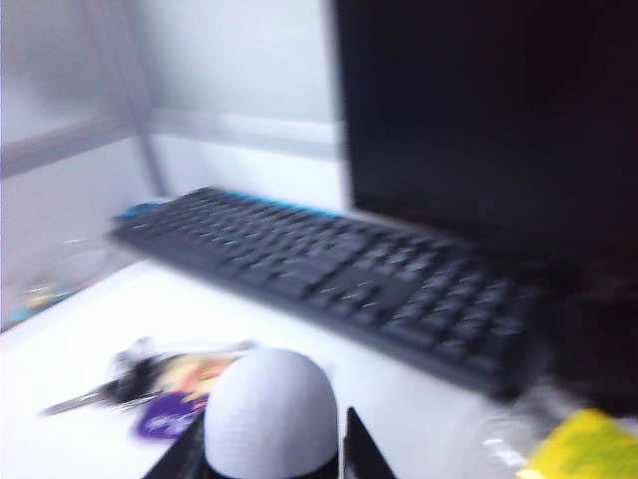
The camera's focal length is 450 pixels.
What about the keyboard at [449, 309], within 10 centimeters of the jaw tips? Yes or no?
No.
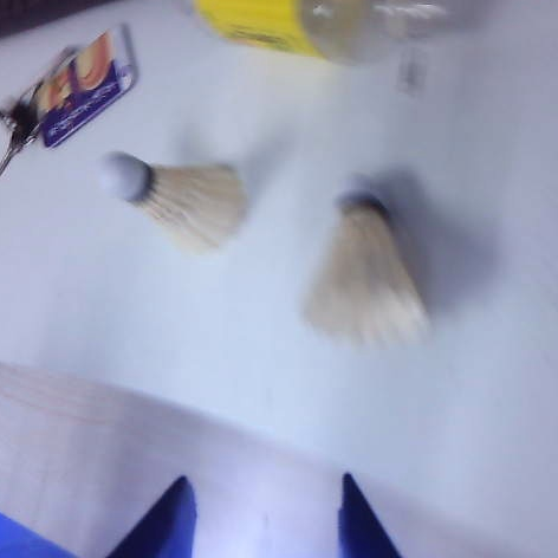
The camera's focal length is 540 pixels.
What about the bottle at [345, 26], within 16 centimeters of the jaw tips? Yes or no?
No.
